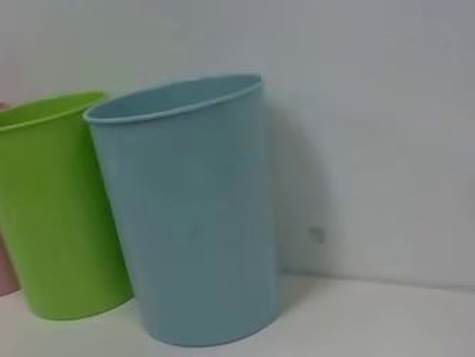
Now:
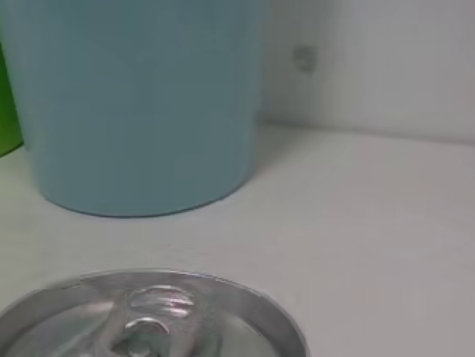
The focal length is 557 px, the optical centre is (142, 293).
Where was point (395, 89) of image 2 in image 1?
[378, 253]
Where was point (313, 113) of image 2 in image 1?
[327, 267]
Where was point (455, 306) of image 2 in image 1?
out of view
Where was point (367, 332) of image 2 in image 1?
out of view
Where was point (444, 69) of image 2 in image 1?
[407, 241]
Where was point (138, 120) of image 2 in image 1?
[199, 293]
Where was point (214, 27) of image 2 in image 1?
[238, 242]
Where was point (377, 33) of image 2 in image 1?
[359, 219]
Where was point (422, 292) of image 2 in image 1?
out of view
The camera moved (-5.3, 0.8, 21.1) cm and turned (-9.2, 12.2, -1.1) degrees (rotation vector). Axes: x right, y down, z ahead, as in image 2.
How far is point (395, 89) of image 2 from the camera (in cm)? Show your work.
Same point in image 1: (378, 253)
Lens distortion: small
Corrected for the turn = (378, 253) rotated by (9.2, -12.2, 1.1) degrees = (253, 170)
Shift in x = 253 - 395 = -142 px
Pixels from centre = 253 - 142 = 111 px
Depth = (focal length * move right - pixels from centre * move ahead) / shift = (557 * (-5.3) - 111 * 21.1) / (-142) = (-2952.1 - 2342.1) / (-142) = -5294.2 / (-142) = 37.3 cm
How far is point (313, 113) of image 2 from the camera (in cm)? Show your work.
Same point in image 1: (327, 267)
Lens distortion: small
Corrected for the turn = (327, 267) rotated by (9.2, -12.2, 1.1) degrees = (206, 181)
Shift in x = 206 - 313 = -107 px
Pixels from centre = 206 - 142 = 64 px
Depth = (focal length * move right - pixels from centre * move ahead) / shift = (557 * (-5.3) - 64 * 21.1) / (-107) = (-2952.1 - 1350.4) / (-107) = -4302.5 / (-107) = 40.2 cm
